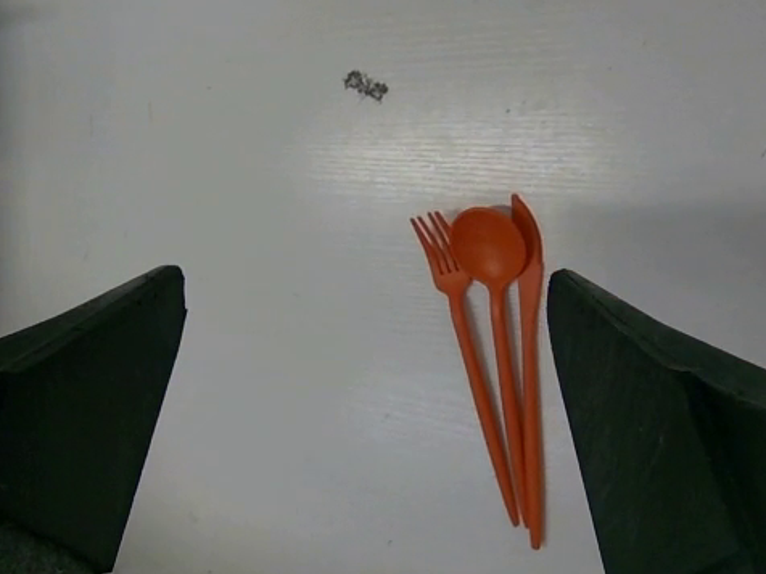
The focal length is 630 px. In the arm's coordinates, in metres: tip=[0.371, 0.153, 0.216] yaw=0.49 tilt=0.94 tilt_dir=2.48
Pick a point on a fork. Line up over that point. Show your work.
Fork: pixel (449, 278)
Spot straight below the gripper: (564, 226)
Error right in the image ≈ -0.061 m
Error up in the image ≈ -0.031 m
Image right, in the arm's axes = (cos(yaw), sin(yaw)) = (cos(0.49), sin(0.49)) = (0.882, 0.471)
Image up, in the arm's axes = (-sin(yaw), cos(yaw)) = (-0.471, 0.882)
Move = error right · image right + error up · image up = -0.061 · (0.882, 0.471) + (-0.031) · (-0.471, 0.882) = (-0.039, -0.056) m
New position = tip + move = (0.371, 0.153) + (-0.039, -0.056) = (0.332, 0.097) m
Length of the move = √((-0.039)² + (-0.056)²) = 0.068 m
Already lined up (within 0.02 m)? 0.068 ≥ 0.02, so no
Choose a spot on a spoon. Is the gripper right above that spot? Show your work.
Spoon: pixel (490, 250)
Spot straight below the gripper: (564, 226)
Error right in the image ≈ -0.035 m
Error up in the image ≈ -0.013 m
Image right, in the arm's axes = (cos(yaw), sin(yaw)) = (cos(0.49), sin(0.49)) = (0.882, 0.471)
Image up, in the arm's axes = (-sin(yaw), cos(yaw)) = (-0.471, 0.882)
Move = error right · image right + error up · image up = -0.035 · (0.882, 0.471) + (-0.013) · (-0.471, 0.882) = (-0.025, -0.028) m
New position = tip + move = (0.371, 0.153) + (-0.025, -0.028) = (0.346, 0.125) m
Length of the move = √((-0.025)² + (-0.028)²) = 0.038 m
Lined up (within 0.02 m)? 0.038 ≥ 0.02, so no
